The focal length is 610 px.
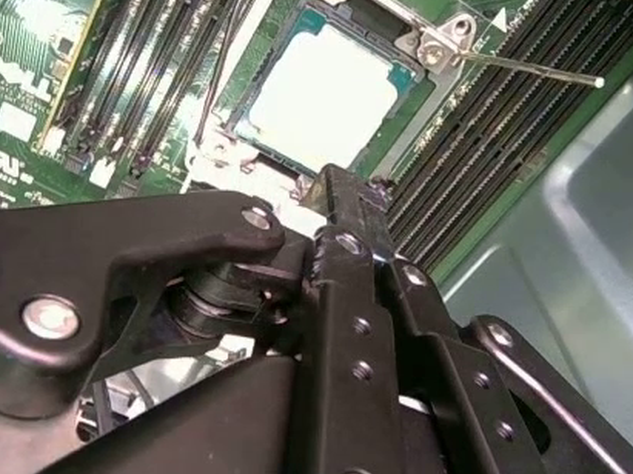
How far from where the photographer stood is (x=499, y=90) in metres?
0.23

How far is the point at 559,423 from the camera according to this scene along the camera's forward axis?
10.6 centimetres

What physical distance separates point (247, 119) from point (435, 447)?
0.524 feet

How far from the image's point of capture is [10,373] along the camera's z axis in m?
0.06

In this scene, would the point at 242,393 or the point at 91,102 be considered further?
the point at 91,102

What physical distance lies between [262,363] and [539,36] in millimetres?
176

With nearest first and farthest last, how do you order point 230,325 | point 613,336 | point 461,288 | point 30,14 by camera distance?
point 230,325
point 613,336
point 30,14
point 461,288

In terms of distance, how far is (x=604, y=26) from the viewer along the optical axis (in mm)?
209

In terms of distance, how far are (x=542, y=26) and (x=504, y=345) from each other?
0.14m

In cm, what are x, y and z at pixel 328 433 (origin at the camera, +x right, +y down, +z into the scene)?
(0.1, 2.3, 7.0)

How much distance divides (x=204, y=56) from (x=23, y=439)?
173 millimetres

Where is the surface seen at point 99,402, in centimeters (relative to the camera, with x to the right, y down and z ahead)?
(-8.6, 6.5, 23.7)

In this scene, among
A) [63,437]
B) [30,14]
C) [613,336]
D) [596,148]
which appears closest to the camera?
[63,437]

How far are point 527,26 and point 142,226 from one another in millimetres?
170

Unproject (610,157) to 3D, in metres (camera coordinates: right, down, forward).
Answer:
(0.106, -0.029, 0.222)

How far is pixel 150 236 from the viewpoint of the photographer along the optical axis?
92 mm

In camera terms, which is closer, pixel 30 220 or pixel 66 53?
pixel 30 220

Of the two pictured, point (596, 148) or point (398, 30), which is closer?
point (398, 30)

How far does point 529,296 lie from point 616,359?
0.05 m

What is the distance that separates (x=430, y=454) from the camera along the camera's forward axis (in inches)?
3.37

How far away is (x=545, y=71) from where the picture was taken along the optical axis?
16.8 cm

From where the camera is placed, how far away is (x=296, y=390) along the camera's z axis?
8.2 centimetres

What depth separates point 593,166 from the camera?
0.23 m
